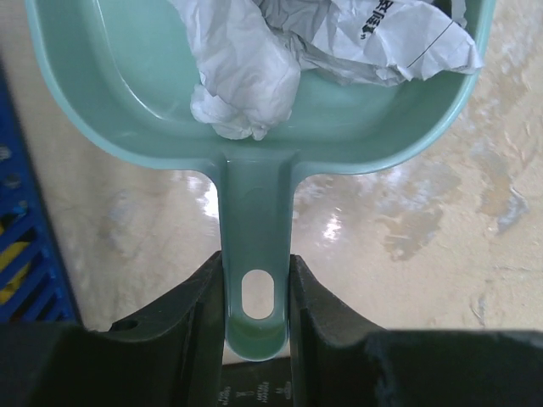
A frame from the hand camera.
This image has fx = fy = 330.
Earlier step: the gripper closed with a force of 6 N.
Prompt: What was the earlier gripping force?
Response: The gripper closed with a force of 6 N.

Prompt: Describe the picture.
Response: A dark two-fingered gripper is at the handle of a green dustpan holding crumpled white material, with a blue slatted container off to the left.

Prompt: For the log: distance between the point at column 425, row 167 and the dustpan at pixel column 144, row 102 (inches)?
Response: about 5.2 inches

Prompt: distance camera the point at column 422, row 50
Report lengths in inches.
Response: about 3.7 inches

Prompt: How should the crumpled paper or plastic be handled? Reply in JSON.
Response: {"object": "crumpled white material", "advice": "Keep it level while moving so that nothing falls out"}

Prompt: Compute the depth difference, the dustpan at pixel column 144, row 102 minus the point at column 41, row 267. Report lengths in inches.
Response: about -1.8 inches

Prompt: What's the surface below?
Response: A worn, stained beige floor

